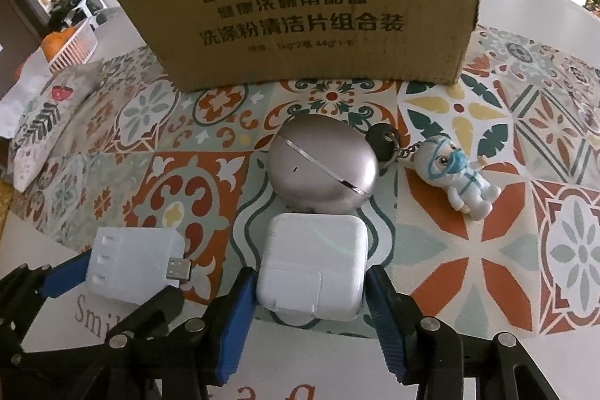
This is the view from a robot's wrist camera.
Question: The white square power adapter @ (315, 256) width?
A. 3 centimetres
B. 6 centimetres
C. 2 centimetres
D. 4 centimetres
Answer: D

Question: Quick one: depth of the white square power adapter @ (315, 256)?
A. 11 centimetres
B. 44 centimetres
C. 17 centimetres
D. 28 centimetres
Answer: A

